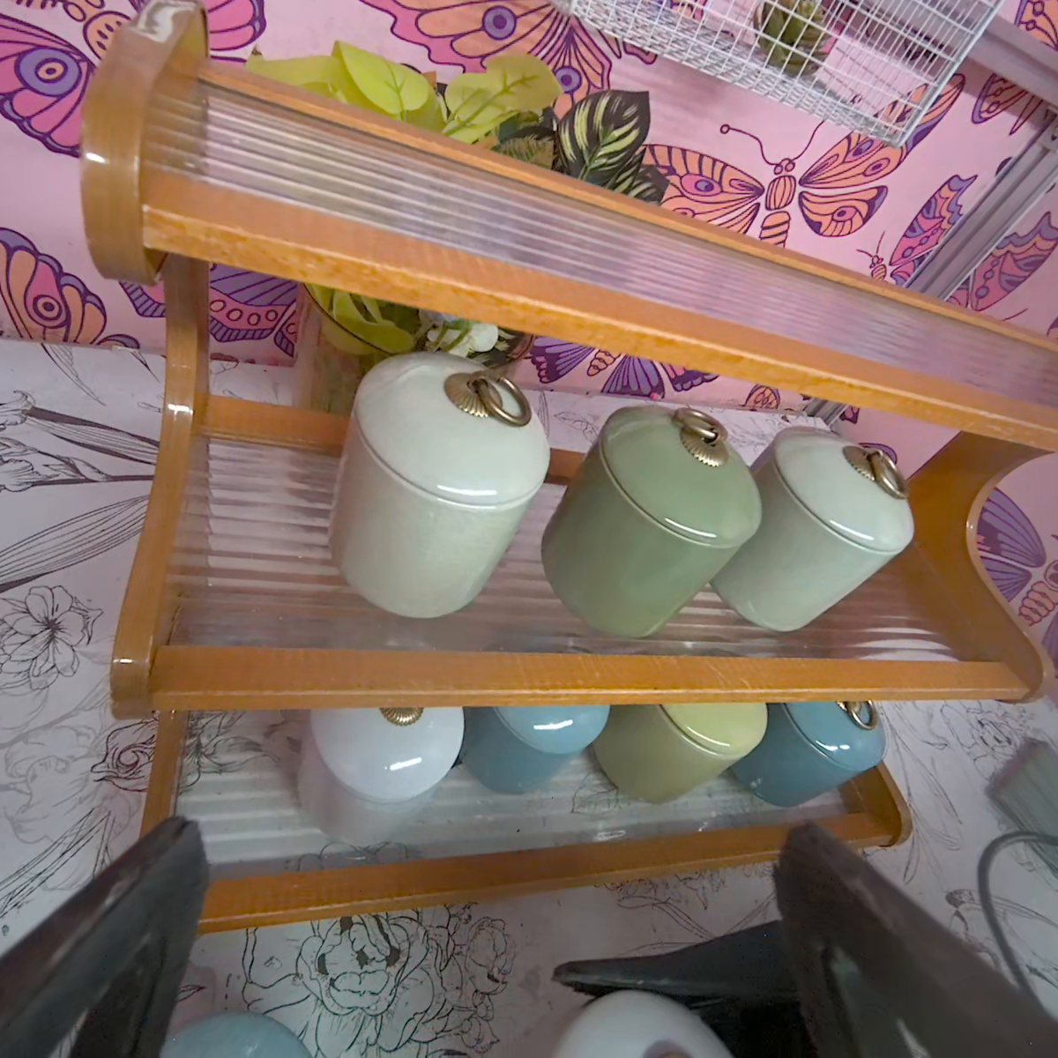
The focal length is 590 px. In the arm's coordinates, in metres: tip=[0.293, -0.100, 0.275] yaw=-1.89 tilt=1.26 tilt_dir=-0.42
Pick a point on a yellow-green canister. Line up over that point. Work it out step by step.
Yellow-green canister: pixel (660, 747)
Spot straight below the gripper: (314, 1042)
Error right in the image ≈ 0.165 m
Error up in the image ≈ 0.123 m
Image right, in the arm's axes = (cos(yaw), sin(yaw)) = (cos(-1.89), sin(-1.89)) = (-0.314, -0.949)
Image up, in the arm's axes = (-sin(yaw), cos(yaw)) = (0.949, -0.314)
Move = error right × image right + error up × image up = 0.165 × (-0.314, -0.949) + 0.123 × (0.949, -0.314) = (0.065, -0.195) m
Goal = tip + move = (0.293, -0.100) + (0.065, -0.195) = (0.358, -0.295) m
Distance to move = √(0.065² + (-0.195)²) = 0.206 m
Lined up before the move (within 0.02 m)? 0.206 ≥ 0.02, so no
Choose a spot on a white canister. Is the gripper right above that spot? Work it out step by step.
White canister: pixel (837, 526)
Spot straight below the gripper: (314, 1042)
Error right in the image ≈ 0.171 m
Error up in the image ≈ 0.151 m
Image right, in the arm's axes = (cos(yaw), sin(yaw)) = (cos(-1.89), sin(-1.89)) = (-0.314, -0.949)
Image up, in the arm's axes = (-sin(yaw), cos(yaw)) = (0.949, -0.314)
Move = error right × image right + error up × image up = 0.171 × (-0.314, -0.949) + 0.151 × (0.949, -0.314) = (0.090, -0.210) m
Goal = tip + move = (0.293, -0.100) + (0.090, -0.210) = (0.383, -0.310) m
Distance to move = √(0.090² + (-0.210)²) = 0.228 m
Lined up (within 0.02 m)? 0.228 ≥ 0.02, so no
